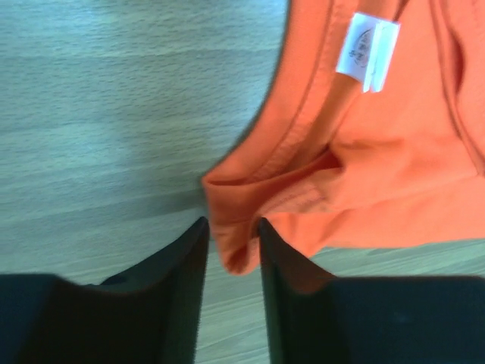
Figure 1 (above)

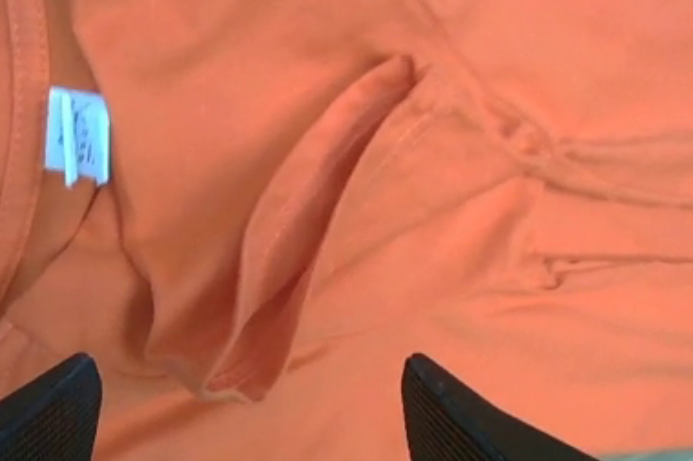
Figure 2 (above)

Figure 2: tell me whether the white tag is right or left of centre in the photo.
left
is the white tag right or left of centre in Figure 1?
right
